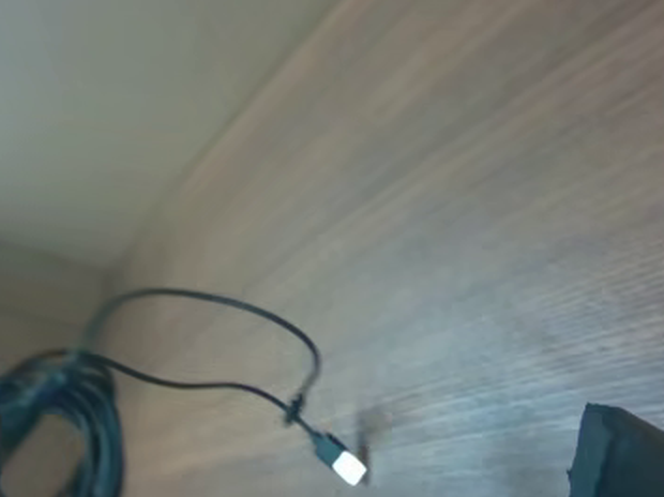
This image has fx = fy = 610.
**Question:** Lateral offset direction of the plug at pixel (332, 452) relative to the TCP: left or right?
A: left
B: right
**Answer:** B: right

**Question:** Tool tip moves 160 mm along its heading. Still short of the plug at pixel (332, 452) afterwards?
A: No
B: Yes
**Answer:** B: Yes

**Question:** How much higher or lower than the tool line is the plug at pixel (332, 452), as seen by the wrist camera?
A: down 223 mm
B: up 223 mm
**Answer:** A: down 223 mm

